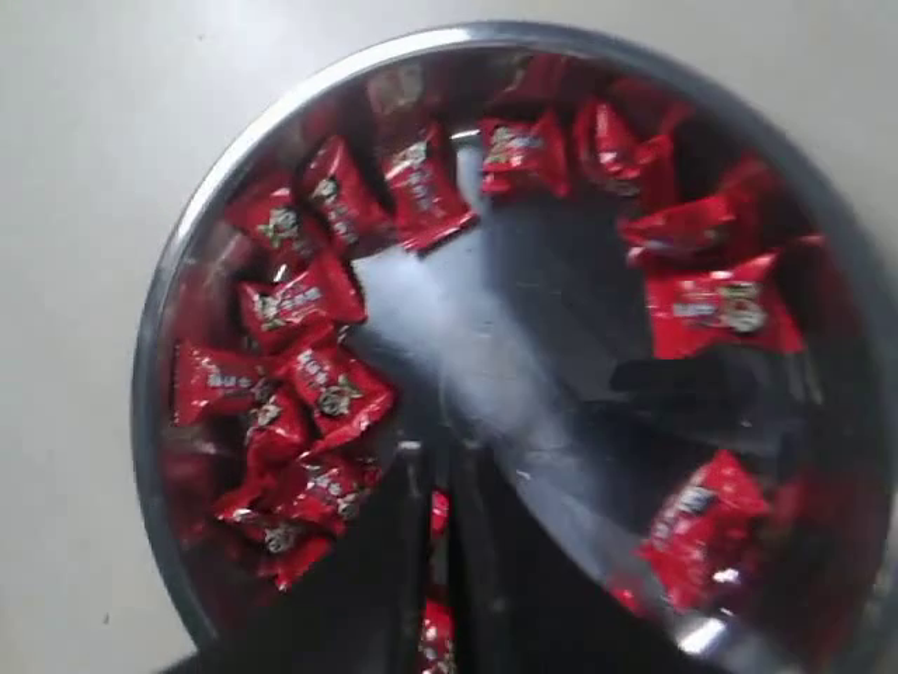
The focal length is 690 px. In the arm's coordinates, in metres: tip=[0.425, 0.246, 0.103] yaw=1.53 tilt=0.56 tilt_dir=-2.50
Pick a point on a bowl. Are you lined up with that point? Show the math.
Bowl: at (145, 382)
Where the gripper would land: (565, 431)
Offset right in the image ≈ -0.136 m
Offset up in the image ≈ 0.014 m
Image right, in the arm's axes = (cos(yaw), sin(yaw)) = (cos(1.53), sin(1.53)) = (0.041, 0.999)
Image up, in the arm's axes = (-sin(yaw), cos(yaw)) = (-0.999, 0.041)
Move = offset right × image right + offset up × image up = -0.136 × (0.041, 0.999) + 0.014 × (-0.999, 0.041) = (-0.020, -0.135) m
Goal = tip + move = (0.425, 0.246) + (-0.020, -0.135) = (0.405, 0.111) m
Length of the move = √((-0.020)² + (-0.135)²) = 0.136 m
Lined up (within 0.02 m)? 0.136 ≥ 0.02, so no
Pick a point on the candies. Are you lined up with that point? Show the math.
Candies: at (302, 302)
Where the gripper would land: (565, 431)
Offset right in the image ≈ -0.092 m
Offset up in the image ≈ 0.042 m
Image right, in the arm's axes = (cos(yaw), sin(yaw)) = (cos(1.53), sin(1.53)) = (0.041, 0.999)
Image up, in the arm's axes = (-sin(yaw), cos(yaw)) = (-0.999, 0.041)
Move = offset right × image right + offset up × image up = -0.092 × (0.041, 0.999) + 0.042 × (-0.999, 0.041) = (-0.046, -0.090) m
Goal = tip + move = (0.425, 0.246) + (-0.046, -0.090) = (0.379, 0.156) m
Length of the move = √((-0.046)² + (-0.090)²) = 0.101 m
Lined up (within 0.02 m)? 0.101 ≥ 0.02, so no
